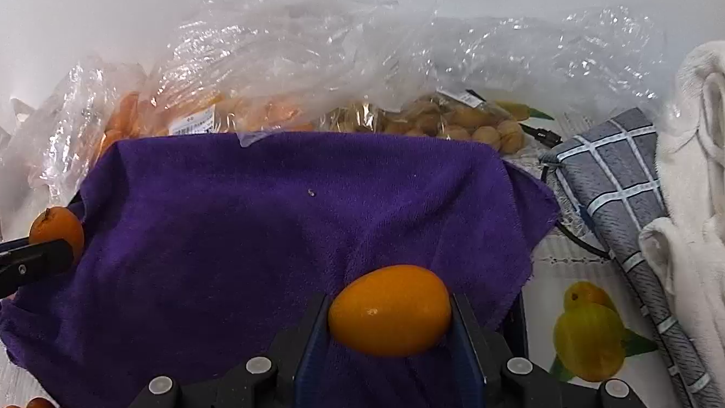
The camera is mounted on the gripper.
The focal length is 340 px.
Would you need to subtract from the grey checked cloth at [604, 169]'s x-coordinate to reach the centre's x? yes
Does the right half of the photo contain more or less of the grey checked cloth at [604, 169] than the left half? more
